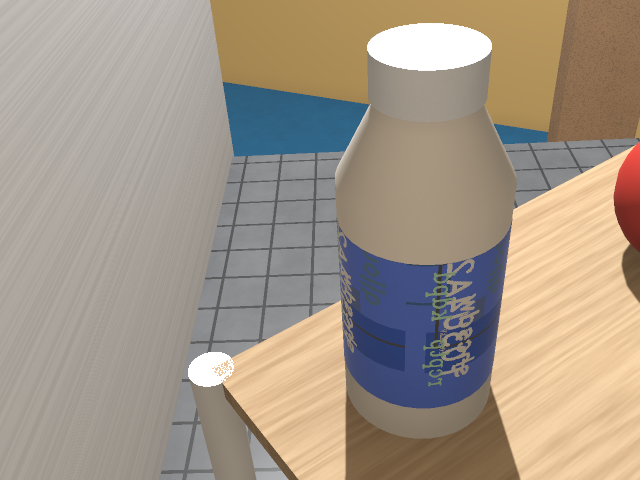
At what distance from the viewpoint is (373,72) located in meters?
0.166

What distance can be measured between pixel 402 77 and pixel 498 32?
238.7 cm

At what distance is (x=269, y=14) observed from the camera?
2726 millimetres

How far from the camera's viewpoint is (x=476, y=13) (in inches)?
93.12

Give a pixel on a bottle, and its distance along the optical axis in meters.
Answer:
[423, 233], 0.171 meters

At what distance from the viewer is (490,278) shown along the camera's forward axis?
0.188m

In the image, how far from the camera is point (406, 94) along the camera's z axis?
0.161 m

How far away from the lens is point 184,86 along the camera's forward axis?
28.15 inches

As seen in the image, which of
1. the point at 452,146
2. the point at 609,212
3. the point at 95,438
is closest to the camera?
the point at 452,146

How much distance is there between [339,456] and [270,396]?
34 millimetres

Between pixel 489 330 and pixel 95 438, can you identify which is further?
pixel 95 438

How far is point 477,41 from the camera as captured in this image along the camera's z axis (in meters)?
0.168

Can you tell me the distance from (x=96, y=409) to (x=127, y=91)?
23.9cm

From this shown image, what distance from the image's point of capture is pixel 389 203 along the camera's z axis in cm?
17.2

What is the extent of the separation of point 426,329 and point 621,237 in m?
0.148

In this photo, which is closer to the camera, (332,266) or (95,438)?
(95,438)

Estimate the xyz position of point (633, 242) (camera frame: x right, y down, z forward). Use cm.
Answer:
(12.2, 0.1, 26.9)

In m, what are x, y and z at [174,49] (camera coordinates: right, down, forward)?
(-0.143, -0.188, 0.679)
